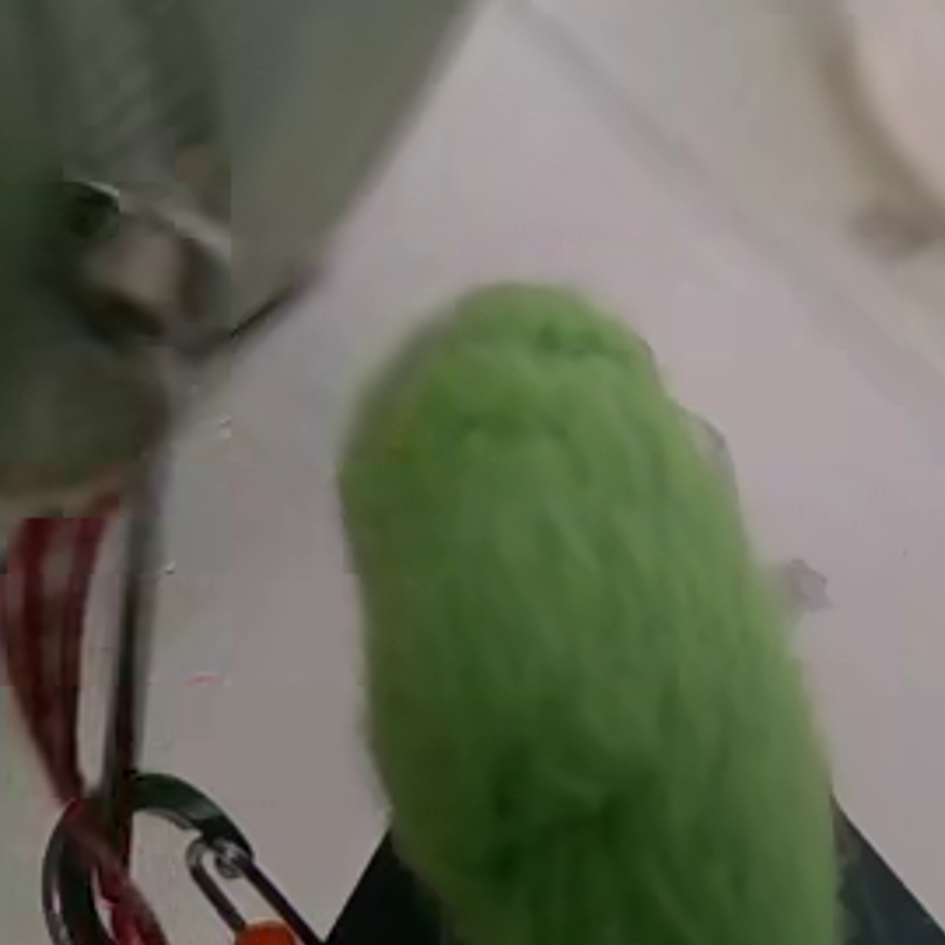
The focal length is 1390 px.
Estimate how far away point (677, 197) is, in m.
0.308
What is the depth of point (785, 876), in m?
0.062
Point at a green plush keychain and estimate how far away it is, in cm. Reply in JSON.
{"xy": [589, 719], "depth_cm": 5.7}
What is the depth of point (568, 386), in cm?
6.2
